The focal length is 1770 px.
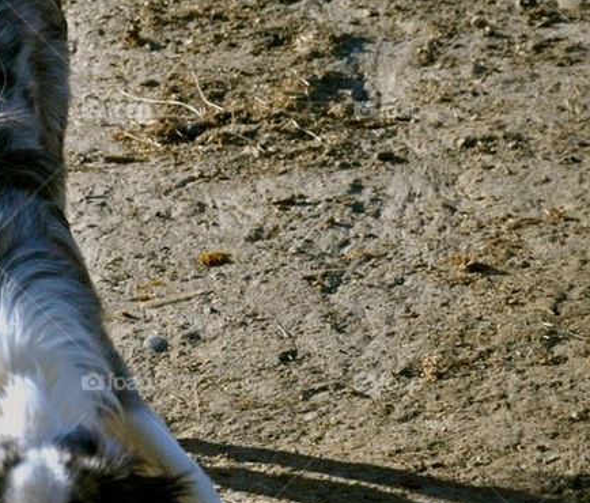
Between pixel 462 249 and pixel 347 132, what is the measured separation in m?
0.96

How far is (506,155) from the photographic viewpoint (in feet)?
22.9

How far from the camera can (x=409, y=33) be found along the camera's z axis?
7.89 m

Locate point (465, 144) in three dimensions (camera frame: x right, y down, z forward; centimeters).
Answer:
(68, -43, 705)

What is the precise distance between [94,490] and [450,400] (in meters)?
1.99

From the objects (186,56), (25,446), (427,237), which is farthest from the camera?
(186,56)

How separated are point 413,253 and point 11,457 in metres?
2.82

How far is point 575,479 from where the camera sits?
5.15m

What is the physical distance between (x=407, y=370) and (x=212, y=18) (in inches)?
111

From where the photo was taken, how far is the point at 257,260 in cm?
628

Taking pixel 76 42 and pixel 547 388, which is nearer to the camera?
pixel 547 388

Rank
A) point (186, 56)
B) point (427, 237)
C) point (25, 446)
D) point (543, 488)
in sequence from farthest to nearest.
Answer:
point (186, 56)
point (427, 237)
point (543, 488)
point (25, 446)

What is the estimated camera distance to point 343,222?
651 centimetres

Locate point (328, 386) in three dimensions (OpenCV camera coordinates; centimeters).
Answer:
(11, 43, 560)

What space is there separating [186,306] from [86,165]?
1.09m

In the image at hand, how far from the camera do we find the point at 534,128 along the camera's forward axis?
7.20m

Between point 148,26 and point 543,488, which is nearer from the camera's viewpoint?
point 543,488

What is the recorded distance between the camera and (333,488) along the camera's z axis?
511cm

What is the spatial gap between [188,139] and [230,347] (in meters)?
1.49

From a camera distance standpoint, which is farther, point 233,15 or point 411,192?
point 233,15

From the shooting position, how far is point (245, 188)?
6.72 m

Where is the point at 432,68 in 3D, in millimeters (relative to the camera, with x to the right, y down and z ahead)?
(598, -792, 7631)

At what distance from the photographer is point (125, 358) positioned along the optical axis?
5.73 m
